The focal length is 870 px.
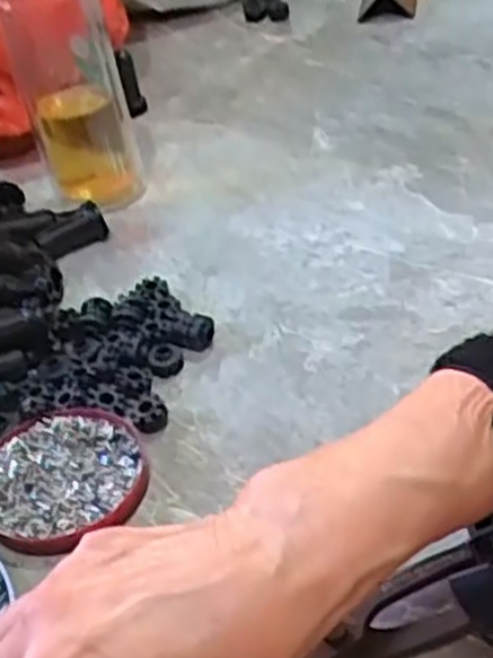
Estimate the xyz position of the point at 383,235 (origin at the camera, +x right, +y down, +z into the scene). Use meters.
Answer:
(0.085, -0.056, 0.549)

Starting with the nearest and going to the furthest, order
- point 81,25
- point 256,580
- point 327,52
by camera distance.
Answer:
1. point 256,580
2. point 81,25
3. point 327,52

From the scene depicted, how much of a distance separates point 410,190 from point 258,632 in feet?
1.29

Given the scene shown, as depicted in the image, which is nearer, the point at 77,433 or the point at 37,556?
the point at 37,556

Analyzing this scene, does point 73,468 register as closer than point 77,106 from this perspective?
Yes

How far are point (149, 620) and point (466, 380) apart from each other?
0.426 ft

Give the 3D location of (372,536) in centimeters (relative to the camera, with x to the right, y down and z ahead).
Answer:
(4.0, 6.5, 26.5)

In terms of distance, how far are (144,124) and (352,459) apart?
49.3 cm

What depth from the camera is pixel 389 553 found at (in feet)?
0.87

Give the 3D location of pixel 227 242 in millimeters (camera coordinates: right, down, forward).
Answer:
(-11, -53, 569)

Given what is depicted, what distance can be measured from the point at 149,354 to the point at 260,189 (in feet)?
0.60

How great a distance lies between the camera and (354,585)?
0.855ft

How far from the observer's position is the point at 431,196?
0.58 m

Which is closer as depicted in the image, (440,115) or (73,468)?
(73,468)

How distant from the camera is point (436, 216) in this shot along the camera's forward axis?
559 millimetres

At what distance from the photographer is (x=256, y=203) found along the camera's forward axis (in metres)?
0.59

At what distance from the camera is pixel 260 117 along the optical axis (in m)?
0.69

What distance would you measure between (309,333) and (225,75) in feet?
1.10

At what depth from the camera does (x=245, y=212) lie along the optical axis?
59.0 centimetres

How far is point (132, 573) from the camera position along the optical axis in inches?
10.72

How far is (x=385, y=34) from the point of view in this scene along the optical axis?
771 mm

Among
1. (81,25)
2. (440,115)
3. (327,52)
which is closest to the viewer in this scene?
(81,25)

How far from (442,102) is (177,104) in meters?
0.21
